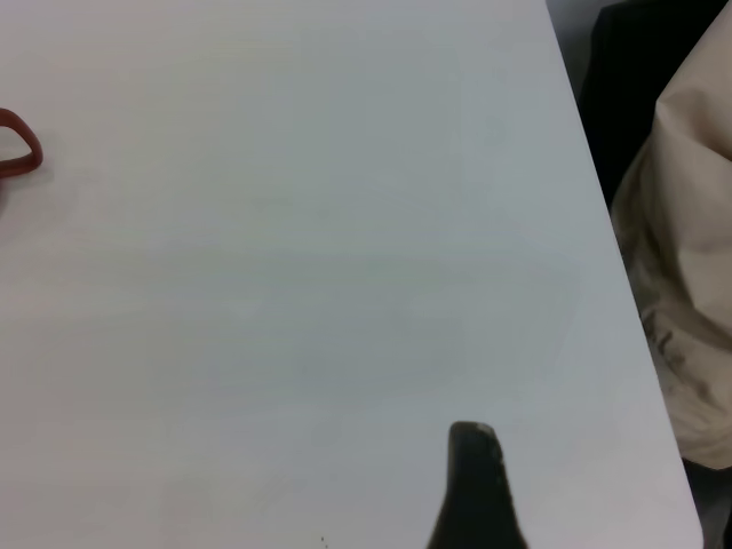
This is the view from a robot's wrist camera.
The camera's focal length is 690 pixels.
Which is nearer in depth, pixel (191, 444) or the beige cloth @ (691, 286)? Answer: pixel (191, 444)
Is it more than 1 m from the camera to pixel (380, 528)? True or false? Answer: false
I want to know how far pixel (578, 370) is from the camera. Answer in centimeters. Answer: around 52.1 cm
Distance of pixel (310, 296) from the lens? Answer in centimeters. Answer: around 52.5 cm
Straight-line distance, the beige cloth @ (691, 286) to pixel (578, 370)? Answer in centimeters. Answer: around 21.5 cm
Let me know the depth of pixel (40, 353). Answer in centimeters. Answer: around 48.0 cm
